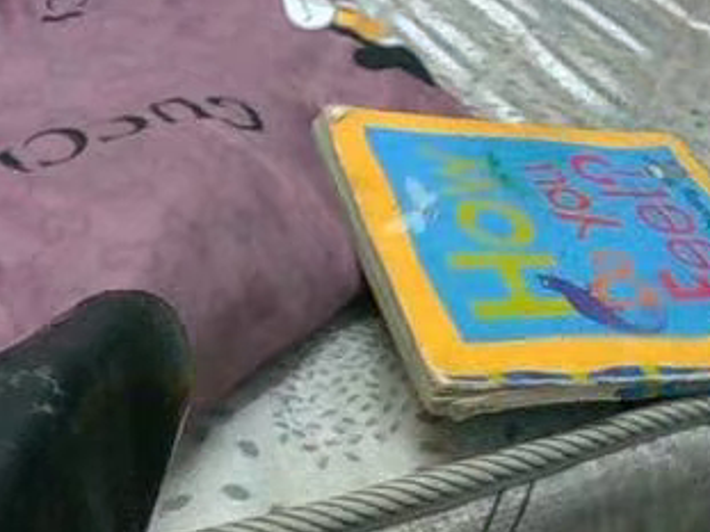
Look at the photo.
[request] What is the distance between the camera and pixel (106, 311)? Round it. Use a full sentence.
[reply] From the viewpoint of this photo, pixel (106, 311) is 9 cm away.
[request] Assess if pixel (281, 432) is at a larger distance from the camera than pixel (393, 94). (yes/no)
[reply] No
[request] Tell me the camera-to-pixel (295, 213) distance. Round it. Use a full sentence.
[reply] Pixel (295, 213) appears at a camera distance of 31 cm.
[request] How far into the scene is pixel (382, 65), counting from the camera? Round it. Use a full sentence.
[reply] The distance between the lens and pixel (382, 65) is 49 cm.
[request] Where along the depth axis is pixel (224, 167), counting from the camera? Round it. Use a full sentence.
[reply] Pixel (224, 167) lies at roughly 30 cm from the camera.
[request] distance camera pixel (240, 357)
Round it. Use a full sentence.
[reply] The depth of pixel (240, 357) is 28 cm.
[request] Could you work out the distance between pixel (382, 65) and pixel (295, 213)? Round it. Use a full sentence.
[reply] The distance from pixel (382, 65) to pixel (295, 213) is 20 cm.
